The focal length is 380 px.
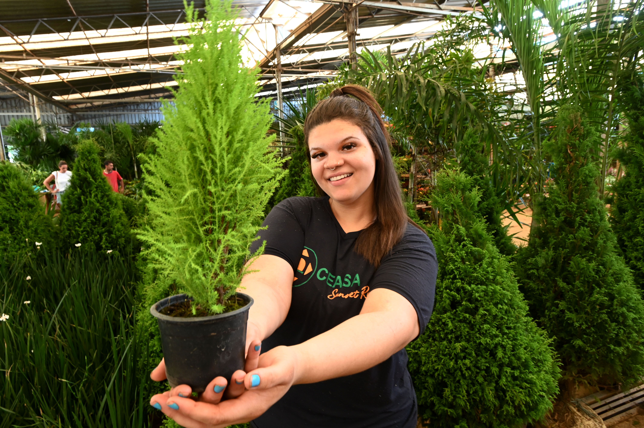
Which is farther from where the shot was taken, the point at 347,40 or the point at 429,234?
the point at 347,40

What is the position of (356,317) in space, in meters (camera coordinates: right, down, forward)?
(0.08, 0.24, 0.88)

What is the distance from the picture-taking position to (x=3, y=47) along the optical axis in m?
10.4

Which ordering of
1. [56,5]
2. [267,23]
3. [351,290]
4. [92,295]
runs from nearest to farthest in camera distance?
1. [351,290]
2. [92,295]
3. [56,5]
4. [267,23]

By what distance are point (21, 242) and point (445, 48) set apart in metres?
3.87

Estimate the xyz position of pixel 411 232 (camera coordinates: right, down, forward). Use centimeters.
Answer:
(29, 6, 125)

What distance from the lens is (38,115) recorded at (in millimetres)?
17062

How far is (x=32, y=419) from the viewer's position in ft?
4.32

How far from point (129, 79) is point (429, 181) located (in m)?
17.1

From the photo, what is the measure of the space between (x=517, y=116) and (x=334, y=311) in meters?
3.22

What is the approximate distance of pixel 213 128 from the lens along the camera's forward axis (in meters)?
0.67

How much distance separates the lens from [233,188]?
0.69 m

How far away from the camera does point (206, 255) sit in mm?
688

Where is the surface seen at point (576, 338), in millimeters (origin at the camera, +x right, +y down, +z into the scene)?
(1404, 690, 2098)

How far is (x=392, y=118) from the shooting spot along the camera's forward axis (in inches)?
121

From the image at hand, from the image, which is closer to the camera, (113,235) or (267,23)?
(113,235)

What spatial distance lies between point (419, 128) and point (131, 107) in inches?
967

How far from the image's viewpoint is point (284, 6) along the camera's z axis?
8664mm

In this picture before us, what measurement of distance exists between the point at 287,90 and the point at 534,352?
1964cm

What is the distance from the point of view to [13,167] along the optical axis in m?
3.34

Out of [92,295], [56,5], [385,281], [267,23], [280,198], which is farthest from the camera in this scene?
[267,23]

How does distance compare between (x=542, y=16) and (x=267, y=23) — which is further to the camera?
(x=267, y=23)

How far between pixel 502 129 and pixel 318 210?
7.18 feet
